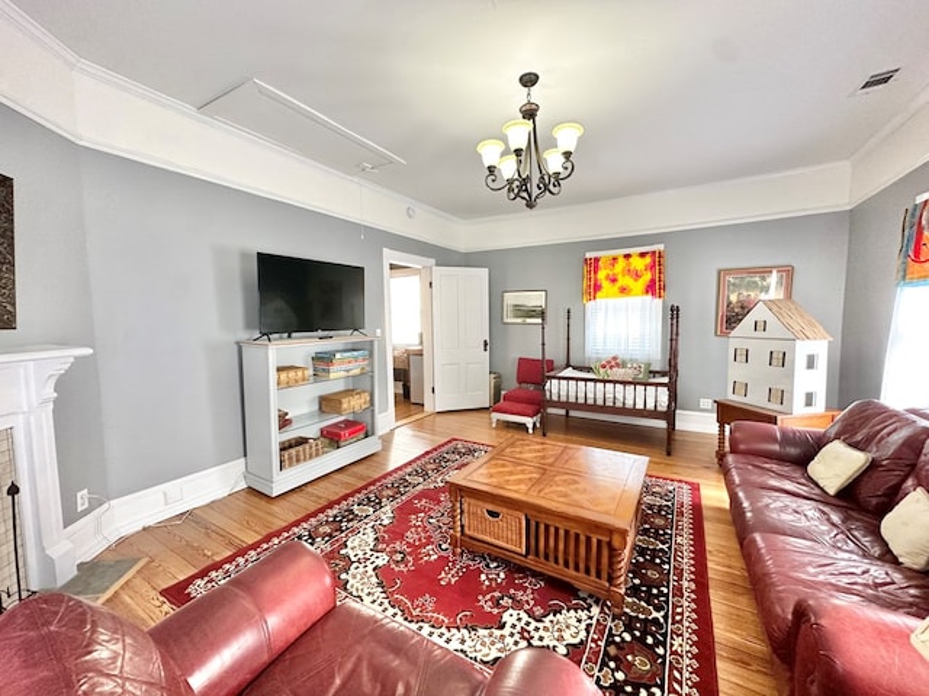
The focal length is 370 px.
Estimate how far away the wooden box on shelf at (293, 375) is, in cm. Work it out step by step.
Opposite edges: (276, 377), (310, 374)
True size ≈ 28.4 cm
Apparent size = √((310 − 276)² + (377 − 374)²) = 34 px
Distance from the camera = focal length × true size / apparent size = 370 × 28.4 / 34 = 309.1 cm
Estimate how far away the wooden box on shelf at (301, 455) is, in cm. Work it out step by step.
Opposite edges: (279, 457), (322, 443)
True size ≈ 39.3 cm
Apparent size = √((322 − 279)² + (457 − 443)²) = 45 px
Distance from the camera = focal length × true size / apparent size = 370 × 39.3 / 45 = 323.1 cm
